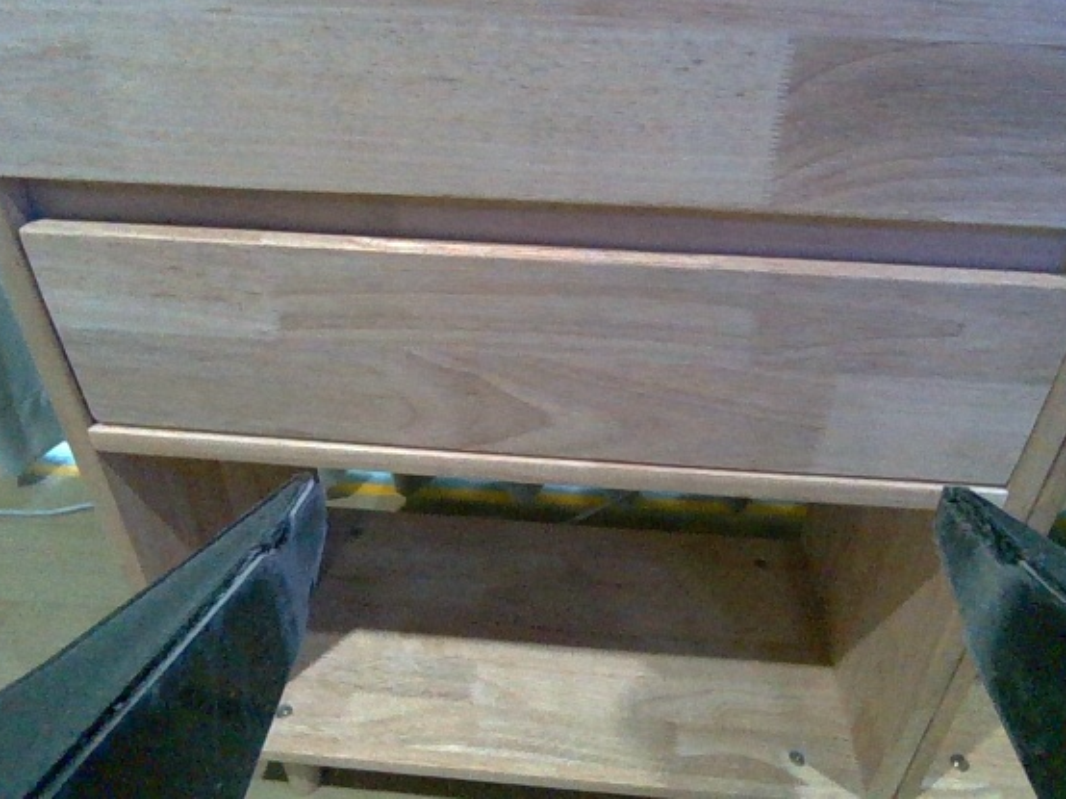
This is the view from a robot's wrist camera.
### Compute the real length of the drawer fronts. Round it.
0.54 metres

